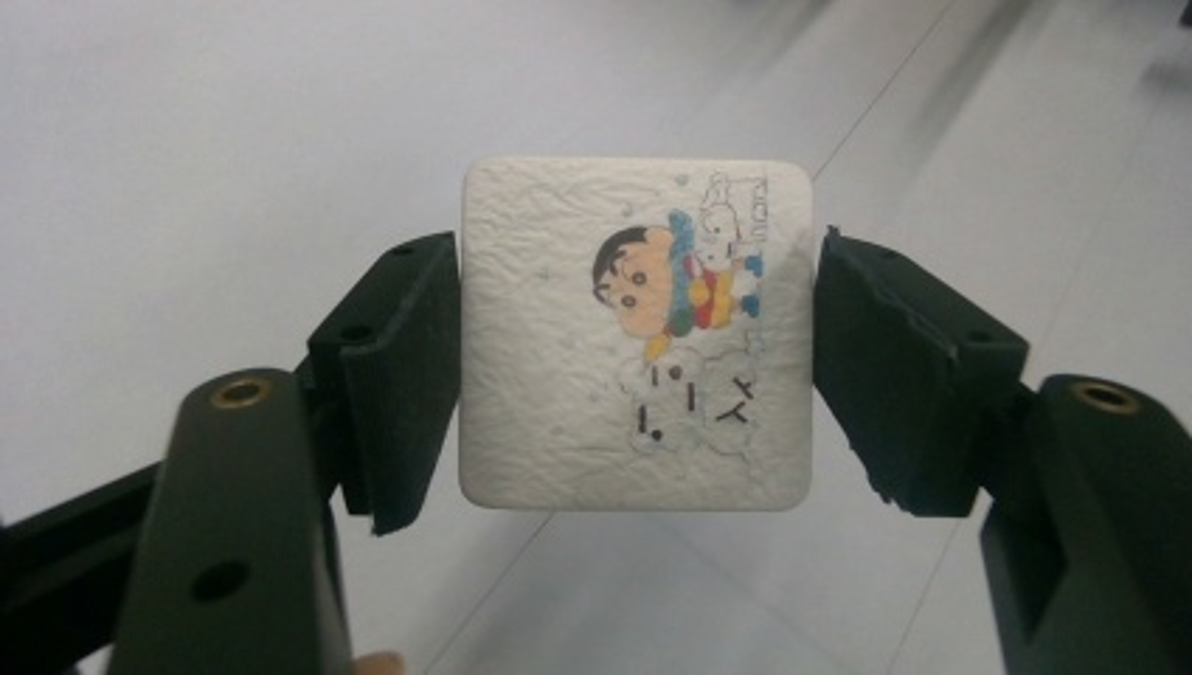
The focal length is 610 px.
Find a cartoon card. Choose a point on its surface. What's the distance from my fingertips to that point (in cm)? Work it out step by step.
Where the fingertips would meet: pixel (623, 311), depth ≈ 10.8 cm
Cartoon card: pixel (633, 403), depth ≈ 8.7 cm
Forward = object depth - fingertip depth = 8.7 - 10.8 = -2.1 cm
Right of the fingertips ≈ 0.1 cm
Down from the fingertips ≈ 1.4 cm
Total distance = √(forward² + right² + down²) = √((-2.1)² + 0.1² + 1.4²) = 2.5 cm
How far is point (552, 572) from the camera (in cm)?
15.8
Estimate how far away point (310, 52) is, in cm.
22.3
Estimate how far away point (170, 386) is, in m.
0.170
